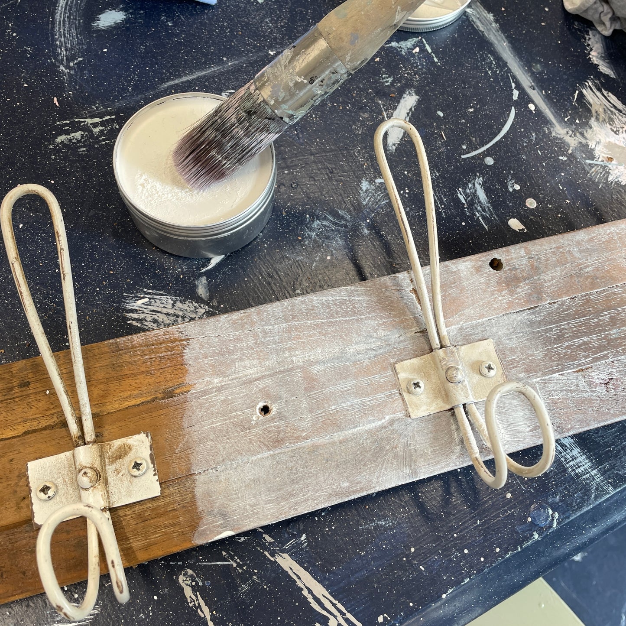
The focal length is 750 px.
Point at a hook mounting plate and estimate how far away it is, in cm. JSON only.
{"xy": [104, 474], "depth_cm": 32.5}
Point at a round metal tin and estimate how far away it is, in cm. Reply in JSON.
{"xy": [202, 233], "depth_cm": 37.3}
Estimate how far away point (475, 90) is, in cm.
46.5
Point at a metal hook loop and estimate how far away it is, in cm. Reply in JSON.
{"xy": [441, 333], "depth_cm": 35.1}
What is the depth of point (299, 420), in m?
0.342
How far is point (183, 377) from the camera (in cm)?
34.2
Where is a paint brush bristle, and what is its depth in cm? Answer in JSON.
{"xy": [226, 138], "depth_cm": 35.0}
